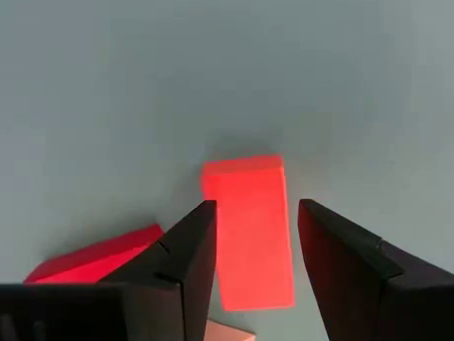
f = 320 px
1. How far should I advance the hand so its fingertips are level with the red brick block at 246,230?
0.9 cm
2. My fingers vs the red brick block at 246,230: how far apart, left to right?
0.6 cm to the left
